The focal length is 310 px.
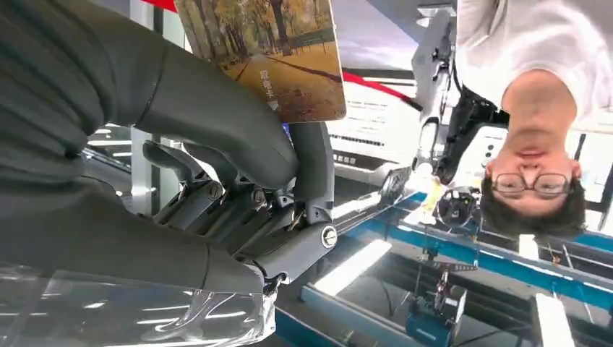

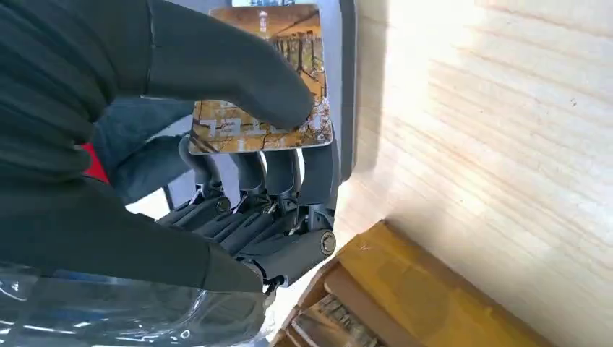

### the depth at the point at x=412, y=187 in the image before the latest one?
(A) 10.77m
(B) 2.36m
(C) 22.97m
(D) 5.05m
D

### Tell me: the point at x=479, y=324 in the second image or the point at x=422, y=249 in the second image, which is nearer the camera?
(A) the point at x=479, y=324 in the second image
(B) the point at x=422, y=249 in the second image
A

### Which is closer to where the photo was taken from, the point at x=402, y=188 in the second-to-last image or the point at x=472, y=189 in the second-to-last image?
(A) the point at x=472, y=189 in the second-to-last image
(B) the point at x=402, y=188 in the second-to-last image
A

